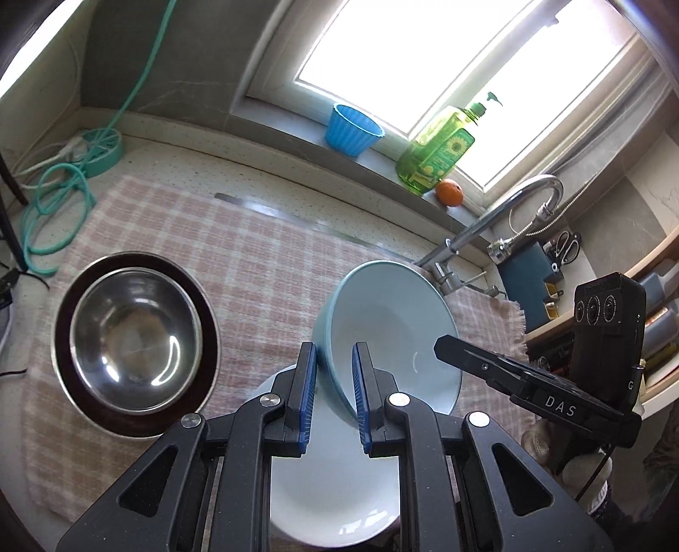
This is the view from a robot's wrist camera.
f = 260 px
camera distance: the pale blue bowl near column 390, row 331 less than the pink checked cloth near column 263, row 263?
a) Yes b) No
a) Yes
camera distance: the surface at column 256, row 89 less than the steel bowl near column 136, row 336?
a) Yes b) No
b) No
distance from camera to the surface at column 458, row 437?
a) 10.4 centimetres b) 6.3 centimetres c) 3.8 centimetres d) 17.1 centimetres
b) 6.3 centimetres
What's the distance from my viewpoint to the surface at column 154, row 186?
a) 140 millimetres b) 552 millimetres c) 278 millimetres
c) 278 millimetres
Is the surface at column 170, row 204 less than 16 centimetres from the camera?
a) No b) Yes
a) No
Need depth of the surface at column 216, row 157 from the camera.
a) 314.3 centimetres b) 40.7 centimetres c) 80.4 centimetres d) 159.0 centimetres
b) 40.7 centimetres
